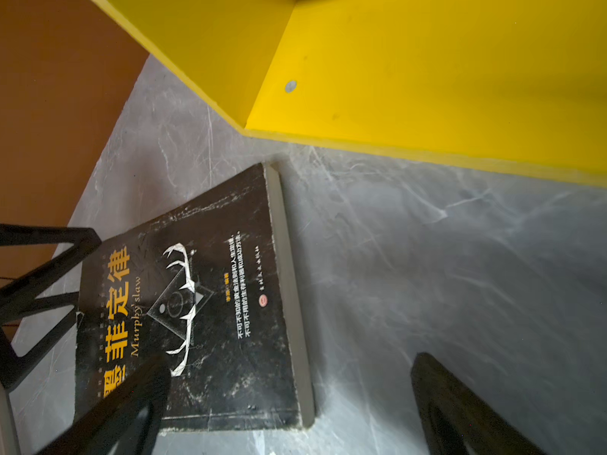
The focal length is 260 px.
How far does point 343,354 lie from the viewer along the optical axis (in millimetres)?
136

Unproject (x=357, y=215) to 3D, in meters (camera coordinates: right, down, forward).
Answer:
(0.031, -0.007, 0.154)

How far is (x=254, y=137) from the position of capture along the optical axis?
0.690 ft

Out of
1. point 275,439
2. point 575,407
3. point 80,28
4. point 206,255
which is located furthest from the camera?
point 80,28

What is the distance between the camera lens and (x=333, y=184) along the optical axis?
0.167m

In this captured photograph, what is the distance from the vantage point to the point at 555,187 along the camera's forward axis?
11.6cm

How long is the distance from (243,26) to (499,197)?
0.190 meters

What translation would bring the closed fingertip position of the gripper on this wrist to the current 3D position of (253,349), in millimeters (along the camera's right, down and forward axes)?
(-22, 16, 48)

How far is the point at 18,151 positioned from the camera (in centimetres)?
31.2

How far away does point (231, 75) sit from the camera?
7.13 inches

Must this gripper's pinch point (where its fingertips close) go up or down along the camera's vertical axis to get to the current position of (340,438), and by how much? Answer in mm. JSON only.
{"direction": "down", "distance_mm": 47}

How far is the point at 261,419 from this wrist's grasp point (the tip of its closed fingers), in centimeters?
5.9

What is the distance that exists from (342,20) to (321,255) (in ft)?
0.526

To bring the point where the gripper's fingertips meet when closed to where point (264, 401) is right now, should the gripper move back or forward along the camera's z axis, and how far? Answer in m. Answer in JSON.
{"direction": "forward", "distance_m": 0.038}

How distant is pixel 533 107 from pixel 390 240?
0.082 m

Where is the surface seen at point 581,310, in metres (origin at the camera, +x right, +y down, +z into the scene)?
(0.103, 0.029, 0.101)

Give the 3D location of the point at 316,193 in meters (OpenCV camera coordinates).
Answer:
(0.008, -0.022, 0.171)

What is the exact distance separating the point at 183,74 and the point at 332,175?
113 mm

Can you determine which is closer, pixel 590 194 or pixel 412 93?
pixel 590 194

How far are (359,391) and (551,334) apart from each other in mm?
81

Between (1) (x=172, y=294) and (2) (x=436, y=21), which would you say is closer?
(2) (x=436, y=21)

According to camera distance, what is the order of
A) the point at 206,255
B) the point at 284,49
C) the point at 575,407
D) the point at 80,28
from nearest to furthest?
the point at 575,407
the point at 206,255
the point at 284,49
the point at 80,28

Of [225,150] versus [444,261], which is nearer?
[444,261]

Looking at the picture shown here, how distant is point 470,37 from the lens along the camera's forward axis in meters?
0.138

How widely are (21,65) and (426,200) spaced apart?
1.556ft

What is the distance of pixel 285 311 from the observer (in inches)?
5.48

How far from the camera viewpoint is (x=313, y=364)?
14.2 cm
